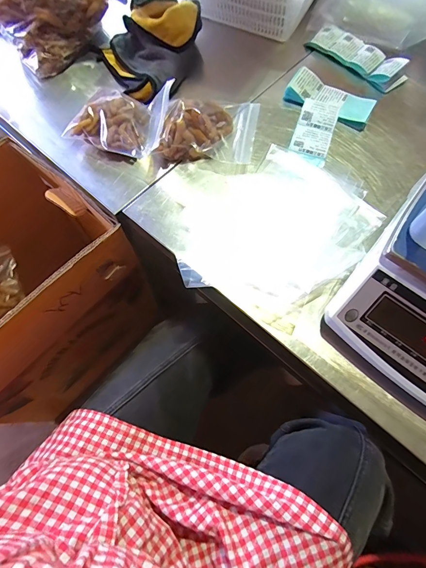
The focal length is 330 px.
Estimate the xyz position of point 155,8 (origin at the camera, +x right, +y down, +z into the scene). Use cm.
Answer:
(-10.2, -48.4, 57.4)

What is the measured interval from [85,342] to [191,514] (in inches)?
17.39

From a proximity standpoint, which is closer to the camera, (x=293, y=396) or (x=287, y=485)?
(x=287, y=485)

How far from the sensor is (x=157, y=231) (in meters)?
0.498

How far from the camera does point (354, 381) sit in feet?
1.378

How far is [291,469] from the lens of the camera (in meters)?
0.412

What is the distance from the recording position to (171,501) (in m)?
0.411

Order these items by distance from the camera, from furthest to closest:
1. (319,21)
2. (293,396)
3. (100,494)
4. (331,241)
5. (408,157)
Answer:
(293,396) → (319,21) → (408,157) → (331,241) → (100,494)

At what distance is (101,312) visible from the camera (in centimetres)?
68.7

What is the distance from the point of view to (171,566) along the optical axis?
349 mm

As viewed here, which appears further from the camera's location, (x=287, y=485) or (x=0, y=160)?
(x=0, y=160)

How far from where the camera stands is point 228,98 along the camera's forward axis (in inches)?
23.96

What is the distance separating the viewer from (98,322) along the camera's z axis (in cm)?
70.6

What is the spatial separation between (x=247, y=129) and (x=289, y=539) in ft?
1.880

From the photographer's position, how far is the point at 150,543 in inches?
13.51

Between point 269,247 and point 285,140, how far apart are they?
21.8 cm

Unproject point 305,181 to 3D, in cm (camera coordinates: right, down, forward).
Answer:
(15.1, -16.6, 53.0)

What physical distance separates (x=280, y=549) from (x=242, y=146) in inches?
21.55

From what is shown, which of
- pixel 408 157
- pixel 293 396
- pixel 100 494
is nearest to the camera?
pixel 100 494

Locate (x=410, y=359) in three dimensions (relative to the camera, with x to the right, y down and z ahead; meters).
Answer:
(0.239, 0.092, 0.393)

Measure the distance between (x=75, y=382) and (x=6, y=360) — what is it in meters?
0.308

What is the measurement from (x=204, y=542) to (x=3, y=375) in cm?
41.0

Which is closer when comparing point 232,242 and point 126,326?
point 232,242
